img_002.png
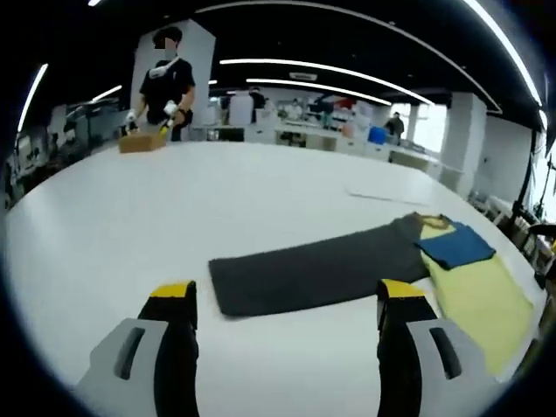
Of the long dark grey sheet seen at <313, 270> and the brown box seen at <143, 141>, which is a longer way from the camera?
brown box

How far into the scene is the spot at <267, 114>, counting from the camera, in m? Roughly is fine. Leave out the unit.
2.2

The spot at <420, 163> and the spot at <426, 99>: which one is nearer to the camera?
spot at <420, 163>

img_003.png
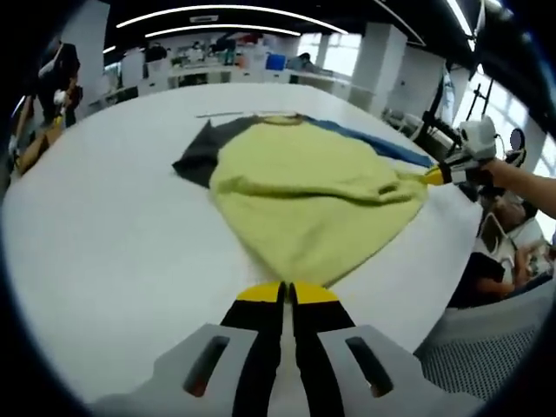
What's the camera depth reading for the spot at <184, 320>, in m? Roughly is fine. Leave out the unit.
0.1

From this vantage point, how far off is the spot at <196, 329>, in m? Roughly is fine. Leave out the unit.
0.1

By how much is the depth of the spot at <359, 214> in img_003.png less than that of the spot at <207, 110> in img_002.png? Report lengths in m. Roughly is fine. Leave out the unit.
1.9

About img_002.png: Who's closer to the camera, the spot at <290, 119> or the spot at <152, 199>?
spot at <152, 199>

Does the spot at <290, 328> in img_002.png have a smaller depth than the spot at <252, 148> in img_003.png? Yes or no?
Yes

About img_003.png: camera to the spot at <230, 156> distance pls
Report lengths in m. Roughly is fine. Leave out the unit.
0.3

